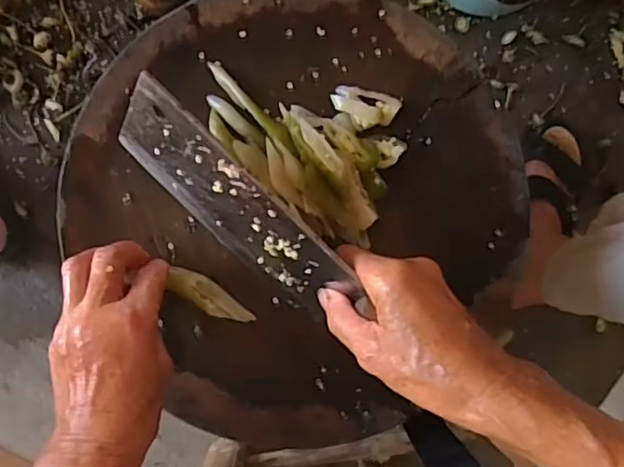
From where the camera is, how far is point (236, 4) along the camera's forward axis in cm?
44.3

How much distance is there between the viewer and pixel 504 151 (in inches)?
18.18

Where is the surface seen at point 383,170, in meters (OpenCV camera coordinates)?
(0.054, -0.048, 0.447)

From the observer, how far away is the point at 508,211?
460 millimetres

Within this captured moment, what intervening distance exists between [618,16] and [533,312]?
41.0cm

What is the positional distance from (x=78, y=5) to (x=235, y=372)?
52.4cm

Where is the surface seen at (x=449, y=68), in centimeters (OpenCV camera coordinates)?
(10.7, -12.9, 45.8)

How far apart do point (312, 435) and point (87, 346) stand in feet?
0.61

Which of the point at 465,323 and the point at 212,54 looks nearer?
the point at 465,323

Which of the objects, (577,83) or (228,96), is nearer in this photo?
(228,96)

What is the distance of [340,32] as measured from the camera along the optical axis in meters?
0.45

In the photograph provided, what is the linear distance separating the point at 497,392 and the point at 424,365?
3.9 centimetres

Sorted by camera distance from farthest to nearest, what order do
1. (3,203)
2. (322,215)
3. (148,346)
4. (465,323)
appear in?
(3,203) > (322,215) > (148,346) > (465,323)

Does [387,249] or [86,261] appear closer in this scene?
[86,261]

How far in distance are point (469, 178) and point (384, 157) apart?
72 mm

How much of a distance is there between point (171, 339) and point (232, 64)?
211 mm

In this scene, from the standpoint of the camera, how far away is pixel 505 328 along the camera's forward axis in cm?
78.4

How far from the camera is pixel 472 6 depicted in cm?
75.1

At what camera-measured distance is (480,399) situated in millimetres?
304

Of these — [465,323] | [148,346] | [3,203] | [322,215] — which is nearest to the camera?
[465,323]

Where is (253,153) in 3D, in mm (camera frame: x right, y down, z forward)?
(-43, -59, 427)

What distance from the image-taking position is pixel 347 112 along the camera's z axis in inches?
17.46

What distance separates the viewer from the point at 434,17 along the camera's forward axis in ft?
2.47
